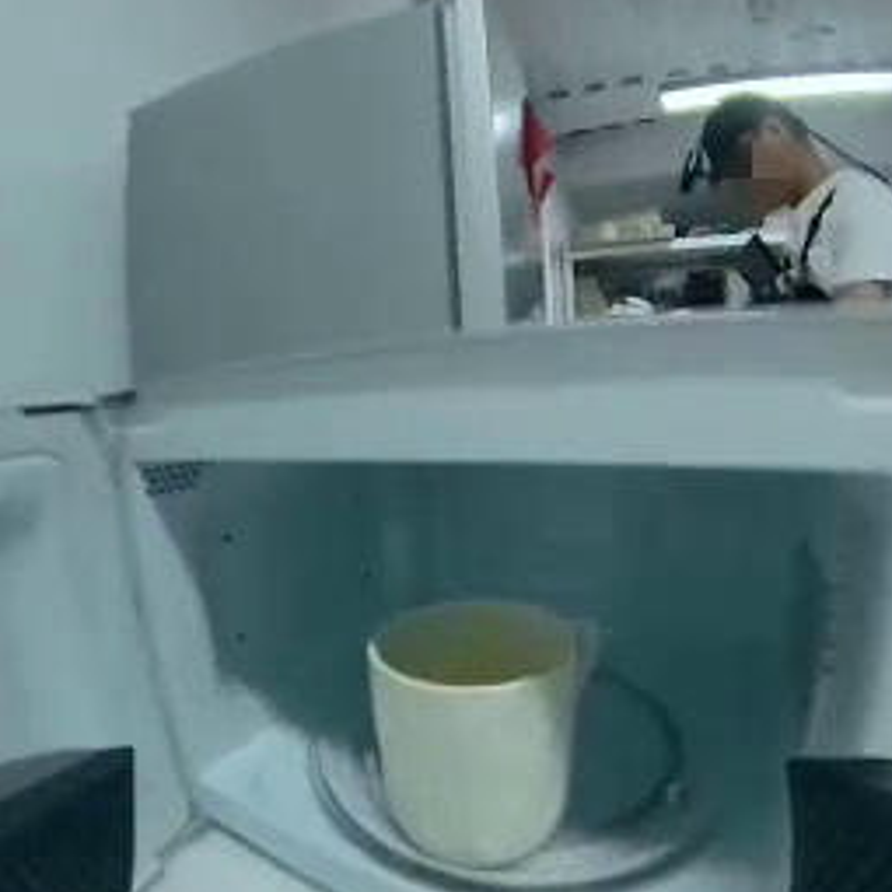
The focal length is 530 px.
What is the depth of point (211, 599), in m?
0.275
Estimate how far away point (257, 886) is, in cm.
24.1
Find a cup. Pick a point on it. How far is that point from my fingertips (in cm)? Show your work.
Where the fingertips would meet: pixel (413, 770), depth: about 10.7 cm
Cup: pixel (473, 732), depth: about 18.3 cm
Ahead = object depth - fingertip depth = 18.3 - 10.7 = 7.6 cm
Right of the fingertips: about 1.7 cm
Down from the fingertips: about 2.3 cm
Distance = sqrt(ahead^2 + right^2 + down^2) = sqrt(7.6^2 + 1.7^2 + 2.3^2) = 8.1 cm
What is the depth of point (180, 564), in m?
0.256
